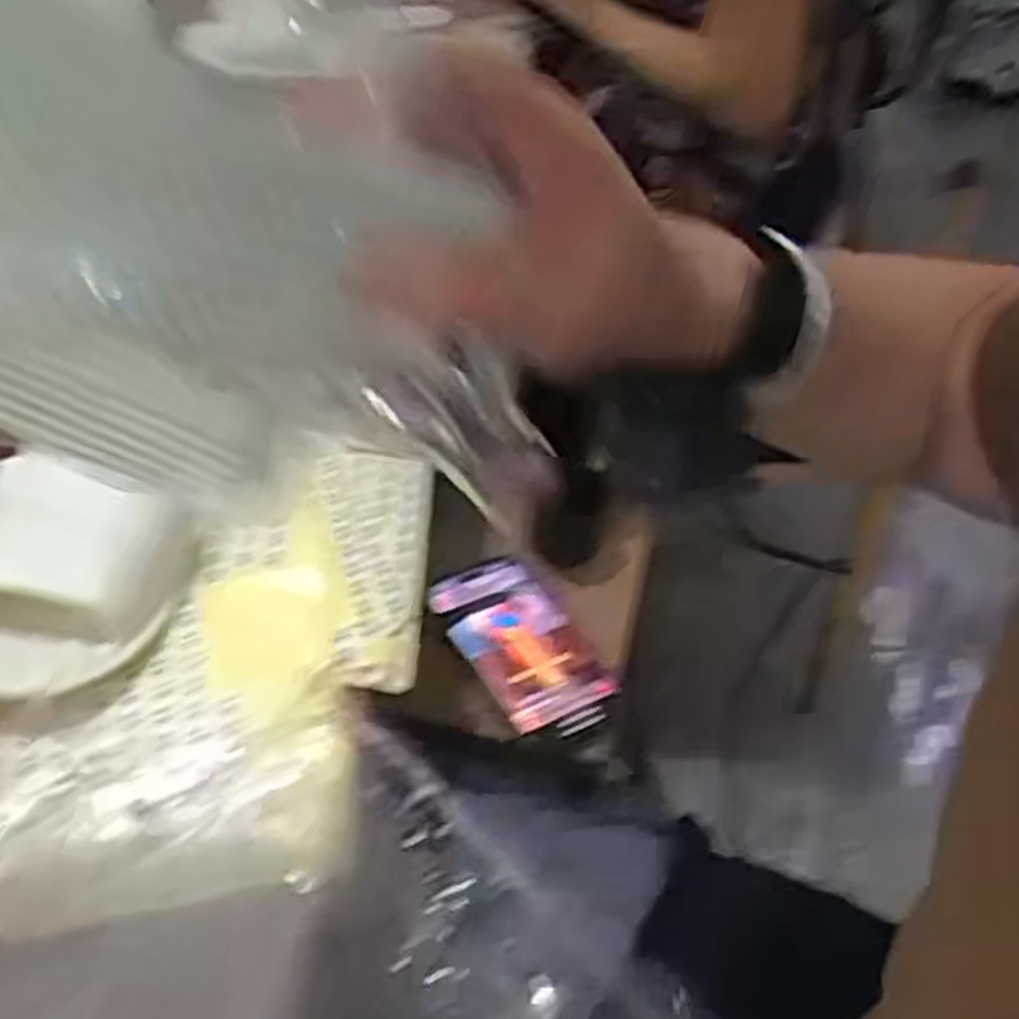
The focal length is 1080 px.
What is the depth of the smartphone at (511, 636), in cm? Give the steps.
Edges: (463, 571), (584, 731)
Physical size across the line of sight ≈ 14.0 cm
Apparent size = √((584 - 463)² + (731 - 571)²) = 201 px
Distance from the camera = focal length · physical size / apparent size = 1080 · 14.0 / 201 = 75.2 cm
